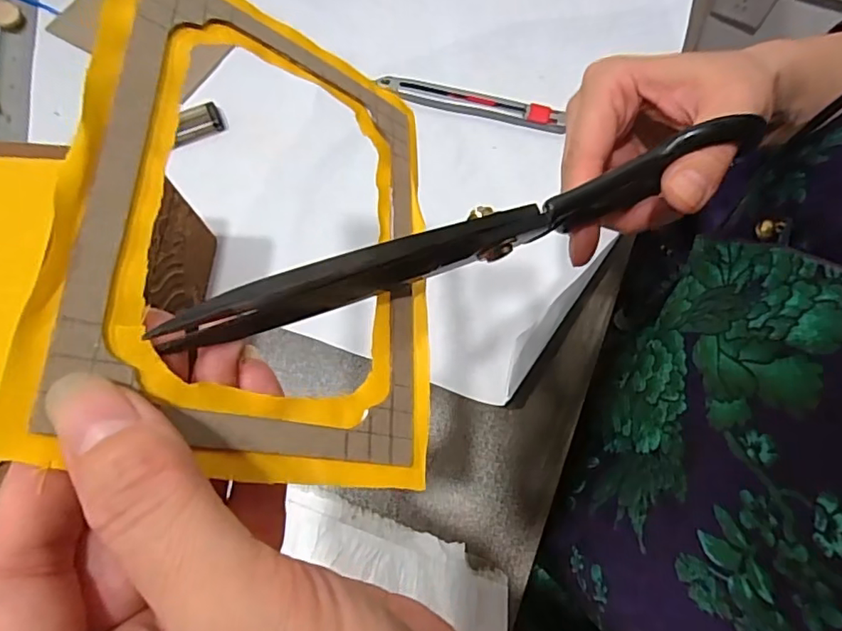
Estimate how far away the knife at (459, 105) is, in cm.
40.8
